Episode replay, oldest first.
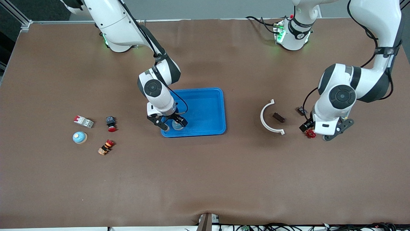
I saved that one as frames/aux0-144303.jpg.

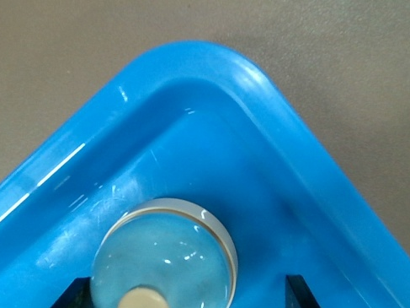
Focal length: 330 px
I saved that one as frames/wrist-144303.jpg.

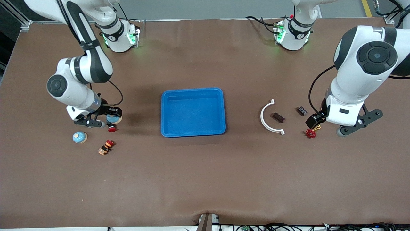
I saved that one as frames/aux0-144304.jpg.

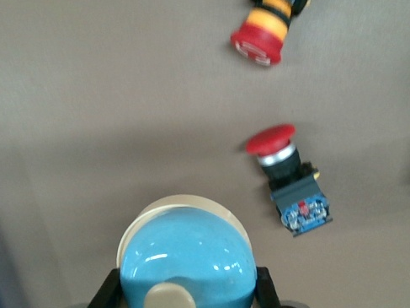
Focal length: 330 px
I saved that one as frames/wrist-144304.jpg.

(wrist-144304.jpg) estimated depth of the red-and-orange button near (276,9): 0.211 meters
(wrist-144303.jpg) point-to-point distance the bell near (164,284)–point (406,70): 0.131 meters
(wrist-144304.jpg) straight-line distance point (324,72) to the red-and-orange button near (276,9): 0.062 meters
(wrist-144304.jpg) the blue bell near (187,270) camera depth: 0.119 meters
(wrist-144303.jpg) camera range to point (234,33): 0.143 meters
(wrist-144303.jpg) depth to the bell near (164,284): 0.118 meters
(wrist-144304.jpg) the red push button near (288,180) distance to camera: 0.232 meters
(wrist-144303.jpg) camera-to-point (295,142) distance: 0.114 meters
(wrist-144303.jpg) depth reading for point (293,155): 0.115 meters
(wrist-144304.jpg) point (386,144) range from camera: 0.249 meters
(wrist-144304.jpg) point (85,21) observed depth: 0.248 meters
